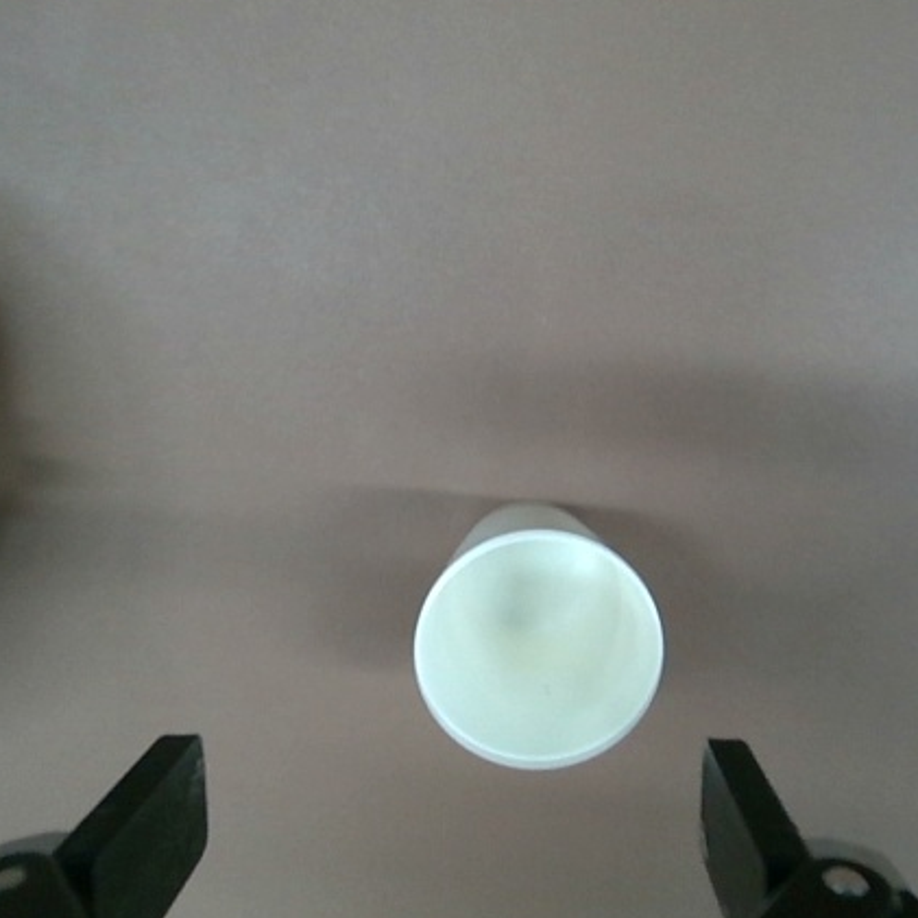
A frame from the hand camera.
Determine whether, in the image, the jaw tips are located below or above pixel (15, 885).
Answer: The jaw tips appear above pixel (15, 885) in the image.
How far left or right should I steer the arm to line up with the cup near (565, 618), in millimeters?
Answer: For the cup near (565, 618): 34 mm to the right.
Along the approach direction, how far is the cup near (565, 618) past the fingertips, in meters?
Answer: Still 0.178 m.
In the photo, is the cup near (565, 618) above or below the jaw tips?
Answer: In the photo, the cup near (565, 618) is above the jaw tips.
